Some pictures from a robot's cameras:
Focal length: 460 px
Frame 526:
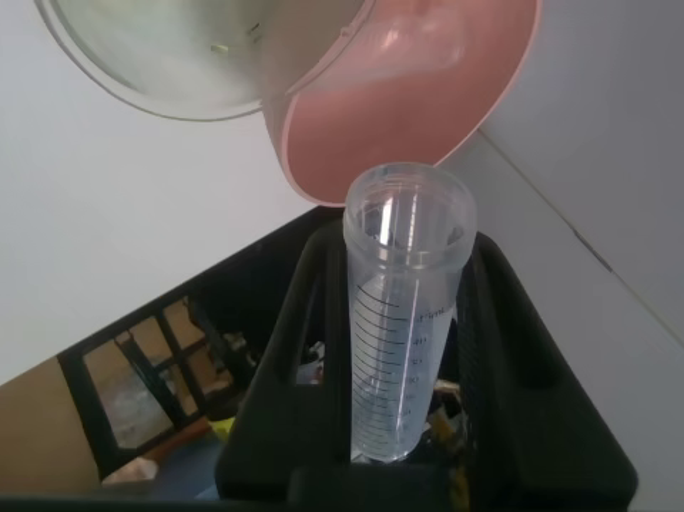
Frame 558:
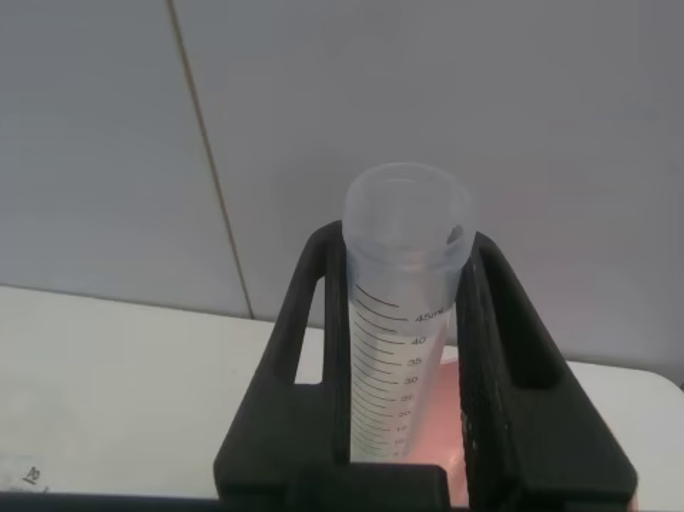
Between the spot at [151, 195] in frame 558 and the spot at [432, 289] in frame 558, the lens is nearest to the spot at [432, 289] in frame 558.
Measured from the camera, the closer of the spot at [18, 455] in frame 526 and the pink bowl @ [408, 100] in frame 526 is the pink bowl @ [408, 100] in frame 526.
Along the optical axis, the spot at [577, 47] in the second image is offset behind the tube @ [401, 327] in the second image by five inches.
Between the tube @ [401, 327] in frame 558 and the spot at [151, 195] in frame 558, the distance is twelve inches.
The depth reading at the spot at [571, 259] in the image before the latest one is sixteen inches.
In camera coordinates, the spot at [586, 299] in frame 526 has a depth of seventeen inches.
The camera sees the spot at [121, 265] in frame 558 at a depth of seventeen inches.
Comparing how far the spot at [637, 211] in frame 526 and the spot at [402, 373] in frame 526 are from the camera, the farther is the spot at [637, 211] in frame 526.
